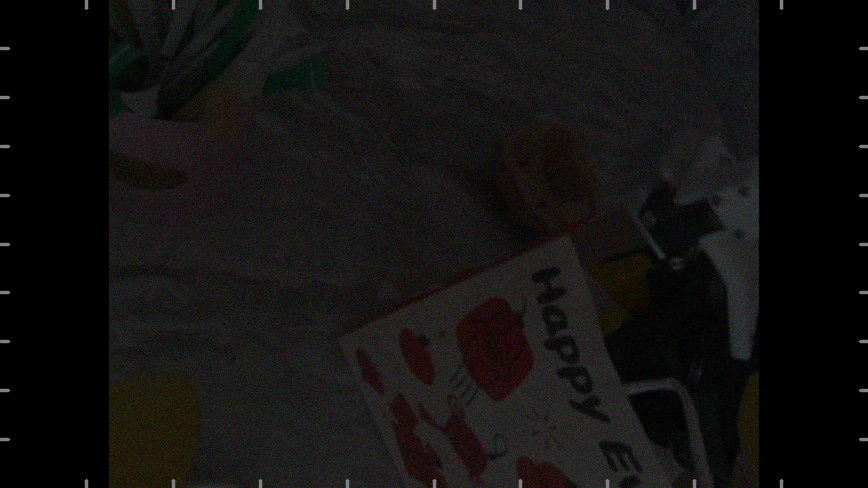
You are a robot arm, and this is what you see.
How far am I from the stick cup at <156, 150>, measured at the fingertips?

27.3 centimeters

